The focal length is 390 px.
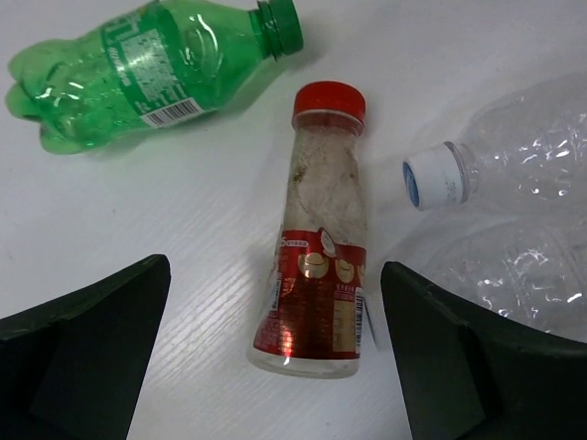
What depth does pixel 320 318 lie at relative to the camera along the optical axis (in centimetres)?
17.2

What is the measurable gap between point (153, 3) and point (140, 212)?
118 mm

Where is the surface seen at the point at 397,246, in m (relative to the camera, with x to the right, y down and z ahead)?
(0.061, 0.016, 0.228)

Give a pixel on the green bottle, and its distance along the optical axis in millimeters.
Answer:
[140,66], 197 millimeters

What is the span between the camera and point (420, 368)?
10.5 cm

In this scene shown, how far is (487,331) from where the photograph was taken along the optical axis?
79 millimetres

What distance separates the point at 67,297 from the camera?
0.100 meters

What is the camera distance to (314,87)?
0.678 ft

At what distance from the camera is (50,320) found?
3.28 inches

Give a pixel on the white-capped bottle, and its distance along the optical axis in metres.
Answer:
(522, 161), 0.185 metres

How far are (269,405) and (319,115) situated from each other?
168 millimetres

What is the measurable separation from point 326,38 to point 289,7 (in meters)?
0.042

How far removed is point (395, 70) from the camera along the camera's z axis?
0.237m

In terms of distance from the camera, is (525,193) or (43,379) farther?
(525,193)

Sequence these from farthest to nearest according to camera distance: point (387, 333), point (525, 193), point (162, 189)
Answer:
point (162, 189) > point (387, 333) > point (525, 193)

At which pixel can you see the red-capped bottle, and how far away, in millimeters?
(320, 230), 180 millimeters

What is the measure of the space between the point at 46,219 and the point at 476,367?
0.870 ft

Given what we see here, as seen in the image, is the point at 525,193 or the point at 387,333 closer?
the point at 525,193

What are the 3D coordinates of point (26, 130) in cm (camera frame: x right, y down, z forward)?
(-17.9, -6.0, 25.7)

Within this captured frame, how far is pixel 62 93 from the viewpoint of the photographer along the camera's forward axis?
0.204 m
